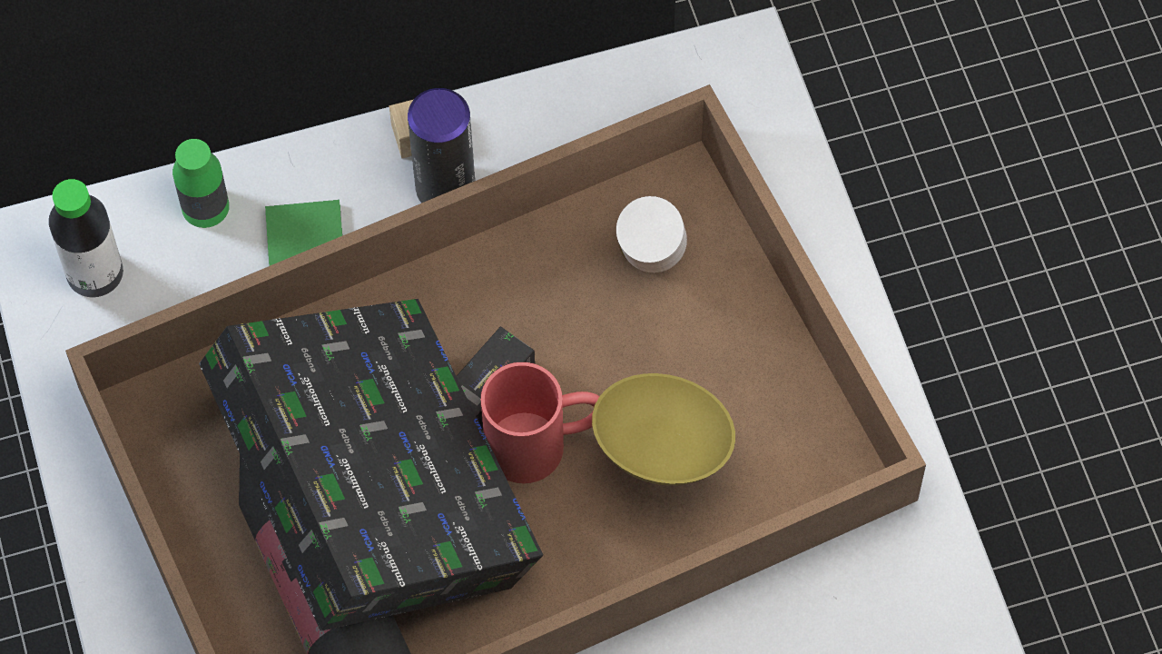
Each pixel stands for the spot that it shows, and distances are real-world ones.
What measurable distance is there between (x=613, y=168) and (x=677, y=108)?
8.4 cm

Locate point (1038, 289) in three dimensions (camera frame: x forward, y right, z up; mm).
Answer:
(3408, 499, 41)

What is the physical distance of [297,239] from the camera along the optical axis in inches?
107.24

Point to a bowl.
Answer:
(663, 429)

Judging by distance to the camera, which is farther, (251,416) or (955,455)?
(955,455)

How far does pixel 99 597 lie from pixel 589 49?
1.063m

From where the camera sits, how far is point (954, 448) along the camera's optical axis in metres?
3.324

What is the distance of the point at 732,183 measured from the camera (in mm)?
2732

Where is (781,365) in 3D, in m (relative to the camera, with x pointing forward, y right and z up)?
(2.675, 0.172, -0.033)

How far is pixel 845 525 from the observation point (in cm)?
259.3

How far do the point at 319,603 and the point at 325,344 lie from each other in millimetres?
224

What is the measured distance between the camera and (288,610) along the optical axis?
8.305ft

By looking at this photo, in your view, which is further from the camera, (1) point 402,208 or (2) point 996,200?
(2) point 996,200

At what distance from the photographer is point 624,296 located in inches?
106.50

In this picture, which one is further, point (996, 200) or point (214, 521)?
point (996, 200)

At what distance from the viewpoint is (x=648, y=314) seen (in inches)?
106.18

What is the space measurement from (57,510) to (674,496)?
518 millimetres

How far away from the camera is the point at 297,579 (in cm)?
248.0

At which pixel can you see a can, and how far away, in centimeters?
(440, 143), 263.0 centimeters
